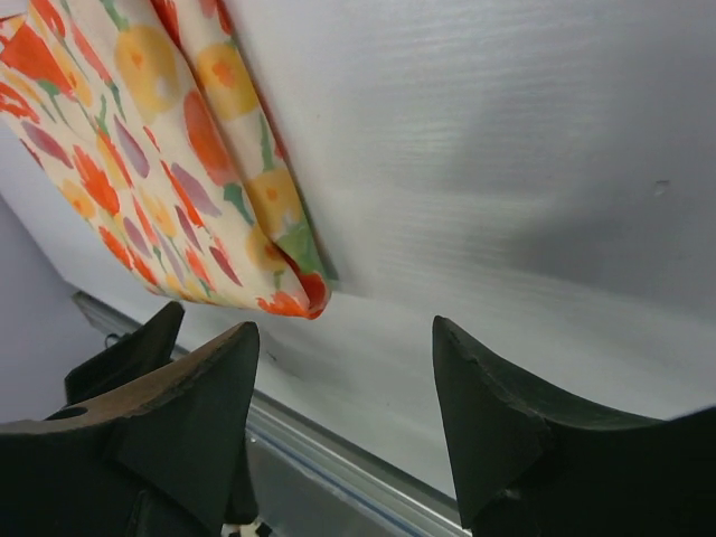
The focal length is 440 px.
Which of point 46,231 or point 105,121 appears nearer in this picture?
point 105,121

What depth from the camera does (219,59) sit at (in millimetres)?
166

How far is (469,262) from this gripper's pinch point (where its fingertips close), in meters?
0.055

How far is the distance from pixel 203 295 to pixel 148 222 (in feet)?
0.168

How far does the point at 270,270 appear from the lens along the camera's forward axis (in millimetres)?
196

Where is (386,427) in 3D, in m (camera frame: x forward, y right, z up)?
(0.299, 0.018, -0.106)

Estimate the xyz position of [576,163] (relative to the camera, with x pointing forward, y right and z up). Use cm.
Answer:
(12.2, 6.0, 3.0)

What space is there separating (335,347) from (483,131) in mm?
176

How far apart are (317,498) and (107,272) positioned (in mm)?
361

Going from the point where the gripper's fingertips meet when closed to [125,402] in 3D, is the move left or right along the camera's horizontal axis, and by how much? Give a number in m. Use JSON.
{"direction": "left", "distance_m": 0.037}

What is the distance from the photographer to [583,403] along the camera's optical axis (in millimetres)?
79

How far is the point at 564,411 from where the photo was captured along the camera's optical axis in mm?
73

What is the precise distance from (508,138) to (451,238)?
46mm

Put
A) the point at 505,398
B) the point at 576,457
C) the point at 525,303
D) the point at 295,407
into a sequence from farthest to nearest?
the point at 295,407 > the point at 525,303 > the point at 505,398 > the point at 576,457

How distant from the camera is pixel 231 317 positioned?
359 millimetres

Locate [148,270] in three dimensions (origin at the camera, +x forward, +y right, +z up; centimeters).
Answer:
(29.4, -14.2, 0.1)

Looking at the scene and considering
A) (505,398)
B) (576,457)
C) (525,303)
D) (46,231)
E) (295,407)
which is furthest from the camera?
(46,231)

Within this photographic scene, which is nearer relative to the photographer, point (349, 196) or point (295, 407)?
point (349, 196)

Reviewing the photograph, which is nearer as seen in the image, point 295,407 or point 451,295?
point 451,295

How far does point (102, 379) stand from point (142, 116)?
0.171m

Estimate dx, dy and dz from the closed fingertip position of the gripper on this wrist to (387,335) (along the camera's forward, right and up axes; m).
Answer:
(0.081, 0.019, -0.014)

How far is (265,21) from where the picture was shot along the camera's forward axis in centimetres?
16.0

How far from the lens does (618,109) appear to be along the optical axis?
0.108 metres

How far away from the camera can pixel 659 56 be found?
0.097 meters

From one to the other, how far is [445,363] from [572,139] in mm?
71

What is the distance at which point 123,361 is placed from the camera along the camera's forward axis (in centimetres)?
27.1

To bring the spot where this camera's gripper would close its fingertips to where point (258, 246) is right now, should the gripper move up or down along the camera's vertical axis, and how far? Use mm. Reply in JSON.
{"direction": "up", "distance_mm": 30}
